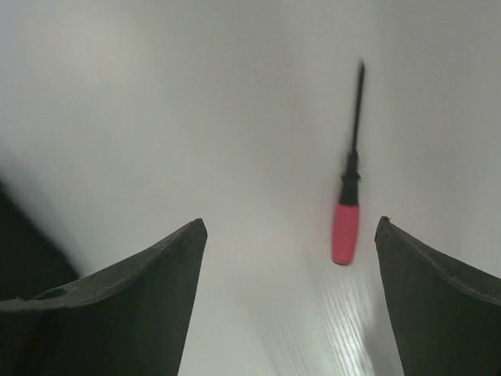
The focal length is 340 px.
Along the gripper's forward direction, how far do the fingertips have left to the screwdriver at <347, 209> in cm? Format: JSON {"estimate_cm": 8.0}
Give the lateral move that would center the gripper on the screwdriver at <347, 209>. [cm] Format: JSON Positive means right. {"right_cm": 4.6}
